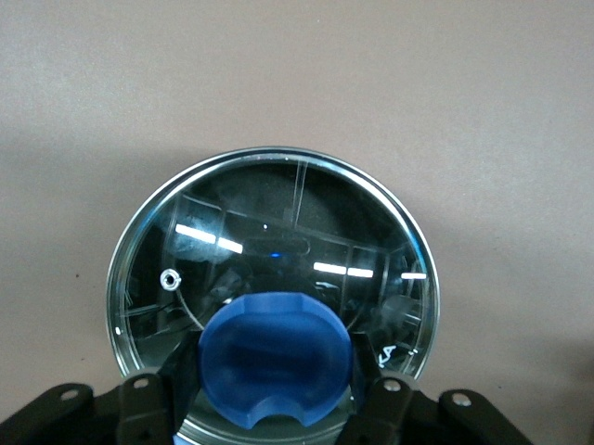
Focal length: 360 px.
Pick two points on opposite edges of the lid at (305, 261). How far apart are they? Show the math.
Physical span ≈ 16.2 cm
Opposite edges: (113, 260), (433, 263)
Span in pixels = √((433 - 113)² + (263 - 260)²) = 320 px
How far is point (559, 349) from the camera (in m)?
0.293
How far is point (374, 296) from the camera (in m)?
0.205
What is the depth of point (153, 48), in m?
0.241
